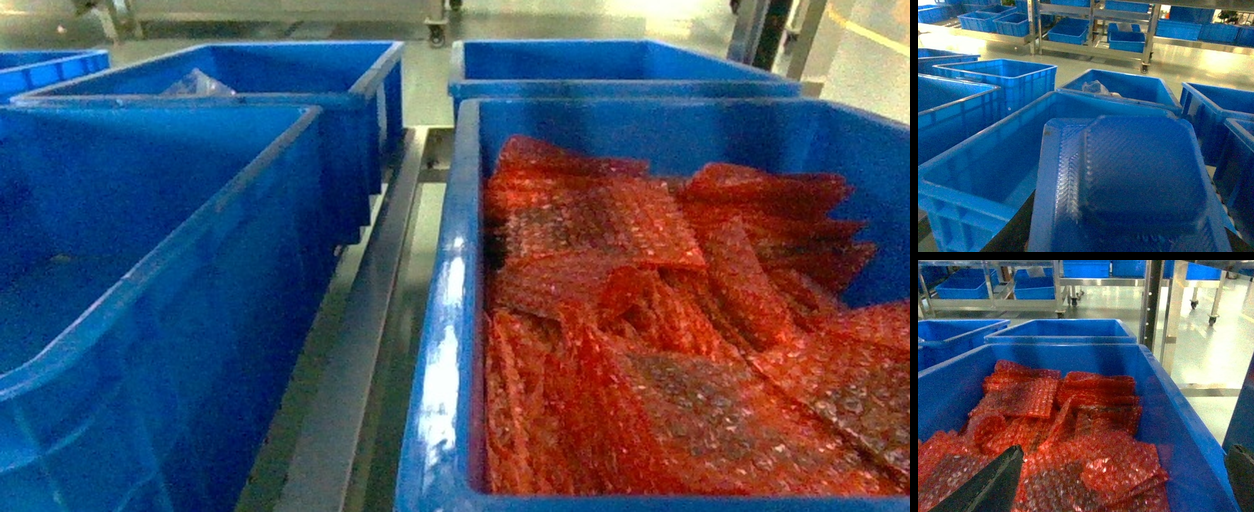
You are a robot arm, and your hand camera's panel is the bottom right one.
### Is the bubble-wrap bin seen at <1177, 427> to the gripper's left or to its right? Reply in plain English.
The answer is right.

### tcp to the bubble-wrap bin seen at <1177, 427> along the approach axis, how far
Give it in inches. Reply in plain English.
That'd be 4.5 in.

